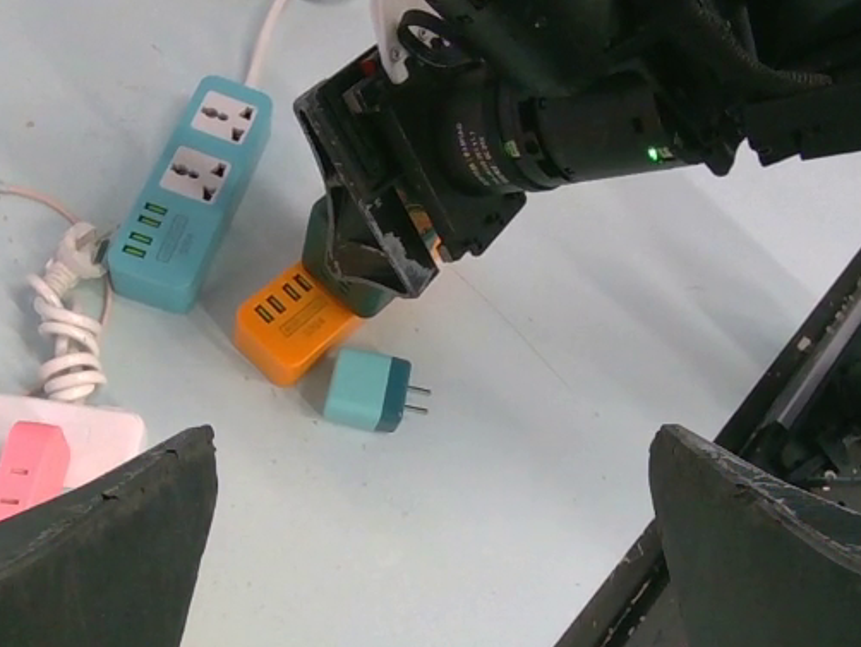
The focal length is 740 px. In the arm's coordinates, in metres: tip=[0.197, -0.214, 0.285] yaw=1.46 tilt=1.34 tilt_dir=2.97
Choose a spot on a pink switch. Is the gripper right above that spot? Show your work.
Pink switch: pixel (31, 465)
Going straight down, the gripper lands at: (298, 612)
Offset right in the image ~ -0.122 m
Offset up in the image ~ 0.044 m
Image right, in the arm's axes = (cos(yaw), sin(yaw)) = (cos(1.46), sin(1.46)) = (0.111, 0.994)
Image up, in the arm's axes = (-sin(yaw), cos(yaw)) = (-0.994, 0.111)
Move = offset right * image right + offset up * image up = -0.122 * (0.111, 0.994) + 0.044 * (-0.994, 0.111) = (-0.057, -0.116) m
Goal = tip + move = (0.197, -0.214) + (-0.057, -0.116) = (0.140, -0.330) m
Distance to move = sqrt((-0.057)**2 + (-0.116)**2) = 0.129 m
Lined up (within 0.02 m)? 0.129 >= 0.02, so no
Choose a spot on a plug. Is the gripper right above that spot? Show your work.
Plug: pixel (371, 388)
Going straight down, the gripper lands at: (298, 612)
Offset right in the image ~ 0.030 m
Offset up in the image ~ 0.121 m
Image right, in the arm's axes = (cos(yaw), sin(yaw)) = (cos(1.46), sin(1.46)) = (0.111, 0.994)
Image up, in the arm's axes = (-sin(yaw), cos(yaw)) = (-0.994, 0.111)
Move = offset right * image right + offset up * image up = 0.030 * (0.111, 0.994) + 0.121 * (-0.994, 0.111) = (-0.117, 0.043) m
Goal = tip + move = (0.197, -0.214) + (-0.117, 0.043) = (0.080, -0.171) m
Distance to move = sqrt((-0.117)**2 + 0.043**2) = 0.125 m
Lined up (within 0.02 m)? 0.125 >= 0.02, so no
